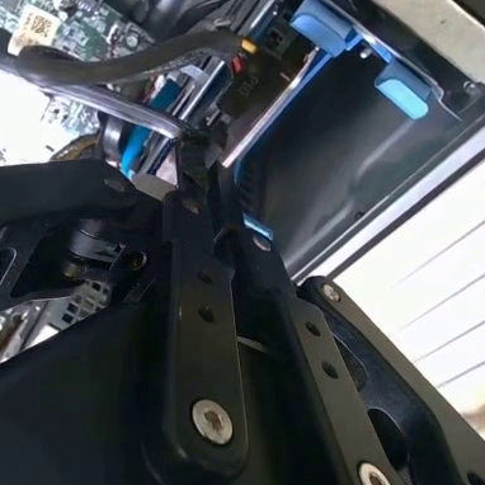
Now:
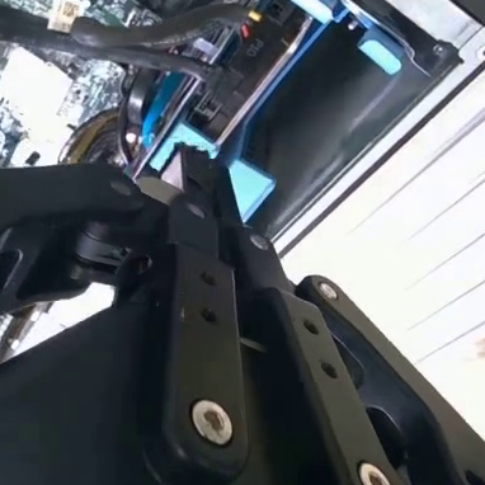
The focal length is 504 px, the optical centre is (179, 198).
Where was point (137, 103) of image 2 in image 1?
[114, 136]
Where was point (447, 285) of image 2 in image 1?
[456, 319]
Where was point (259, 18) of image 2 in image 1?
[254, 49]
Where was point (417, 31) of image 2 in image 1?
[449, 68]
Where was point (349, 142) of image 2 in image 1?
[360, 188]
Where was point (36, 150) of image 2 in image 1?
hidden
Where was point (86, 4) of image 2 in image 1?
[63, 16]
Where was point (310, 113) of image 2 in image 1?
[312, 144]
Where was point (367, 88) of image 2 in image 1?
[380, 123]
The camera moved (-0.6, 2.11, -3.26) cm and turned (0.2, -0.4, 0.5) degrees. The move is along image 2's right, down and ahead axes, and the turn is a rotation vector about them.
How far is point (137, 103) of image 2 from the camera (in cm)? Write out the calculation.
In image 1: (114, 136)
Lens distortion: small
With the camera's turn undone = (114, 136) rotated by (-0.2, 0.4, -0.5) degrees = (117, 138)
Parallax in y = 138 - 103 = 35 px
Pixels from centre = 138 - 198 = -60 px
Depth = (focal length · move down - pixels from centre · move ahead) / parallax = (504 · 2.11 - (-60) · (-3.26)) / 35 = (1063.44 - 195.6) / 35 = 867.84 / 35 = 24.8 cm
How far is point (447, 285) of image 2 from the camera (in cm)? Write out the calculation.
In image 1: (456, 319)
Lens distortion: small
With the camera's turn undone = (456, 319) rotated by (-0.2, 0.4, -0.5) degrees = (462, 319)
Parallax in y = 319 - 285 = 34 px
Pixels from centre = 319 - 198 = 121 px
Depth = (focal length · move down - pixels from centre · move ahead) / parallax = (504 · 2.11 - 121 · (-3.26)) / 34 = (1063.44 - (-394.46)) / 34 = 1457.9 / 34 = 42.9 cm
